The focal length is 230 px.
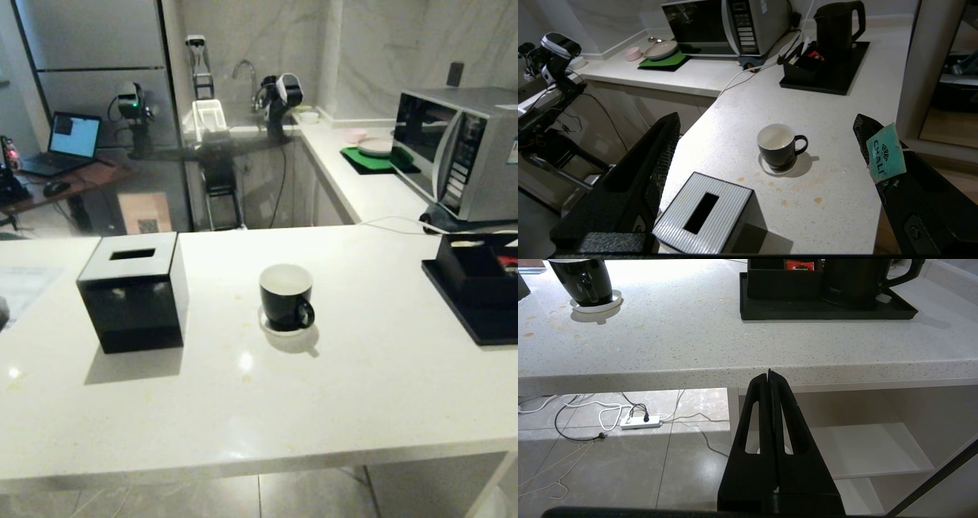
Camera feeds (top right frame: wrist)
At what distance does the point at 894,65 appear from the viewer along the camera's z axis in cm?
81.1

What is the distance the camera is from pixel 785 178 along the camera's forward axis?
0.575 meters

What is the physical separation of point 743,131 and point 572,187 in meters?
1.588

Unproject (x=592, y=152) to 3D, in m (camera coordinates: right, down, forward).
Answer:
(-1.081, 0.137, 1.628)

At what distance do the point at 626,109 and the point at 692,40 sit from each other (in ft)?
2.550

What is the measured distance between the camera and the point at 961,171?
4.332ft

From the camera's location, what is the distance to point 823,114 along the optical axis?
709 millimetres

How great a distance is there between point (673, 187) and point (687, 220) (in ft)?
0.897

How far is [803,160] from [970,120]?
168.2 cm

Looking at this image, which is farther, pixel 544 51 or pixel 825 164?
pixel 544 51

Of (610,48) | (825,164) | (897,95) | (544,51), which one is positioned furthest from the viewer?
(610,48)

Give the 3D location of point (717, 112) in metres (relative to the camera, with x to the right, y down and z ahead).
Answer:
(-0.105, -0.072, 0.836)

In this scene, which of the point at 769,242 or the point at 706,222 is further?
the point at 769,242

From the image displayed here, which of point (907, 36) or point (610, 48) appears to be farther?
point (610, 48)

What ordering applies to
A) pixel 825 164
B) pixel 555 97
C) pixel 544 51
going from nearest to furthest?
1. pixel 825 164
2. pixel 544 51
3. pixel 555 97

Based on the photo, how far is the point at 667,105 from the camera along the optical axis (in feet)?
4.219

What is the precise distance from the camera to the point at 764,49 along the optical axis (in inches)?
39.68

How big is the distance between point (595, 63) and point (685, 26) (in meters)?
0.896

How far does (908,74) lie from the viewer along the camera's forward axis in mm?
1103

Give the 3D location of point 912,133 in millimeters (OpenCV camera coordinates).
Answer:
(940, 5, 1309)

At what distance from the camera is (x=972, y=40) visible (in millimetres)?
1800

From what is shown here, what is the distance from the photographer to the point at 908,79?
1119mm

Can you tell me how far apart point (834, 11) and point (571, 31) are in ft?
5.586
